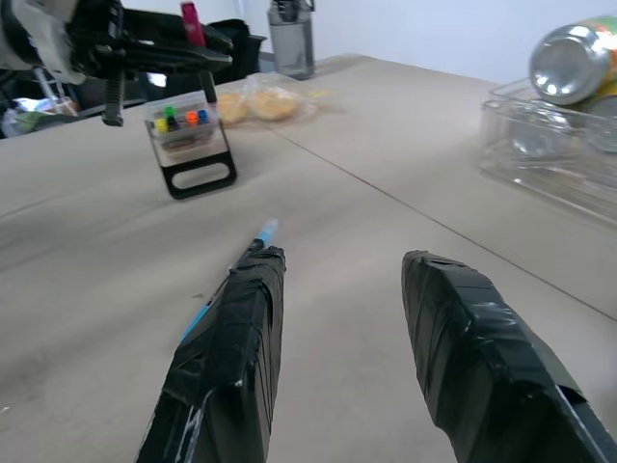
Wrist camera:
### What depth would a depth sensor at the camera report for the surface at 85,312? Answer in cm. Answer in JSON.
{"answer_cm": 28.0}

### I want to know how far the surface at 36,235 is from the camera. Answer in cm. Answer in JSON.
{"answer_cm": 36.8}

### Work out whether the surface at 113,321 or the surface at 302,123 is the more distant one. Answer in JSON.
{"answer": "surface at 302,123"}

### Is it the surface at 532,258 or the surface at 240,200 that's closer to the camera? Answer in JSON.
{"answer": "surface at 532,258"}

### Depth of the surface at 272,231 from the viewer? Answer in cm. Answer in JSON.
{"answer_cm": 33.6}

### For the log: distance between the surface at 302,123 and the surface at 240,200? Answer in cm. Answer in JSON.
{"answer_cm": 20.4}

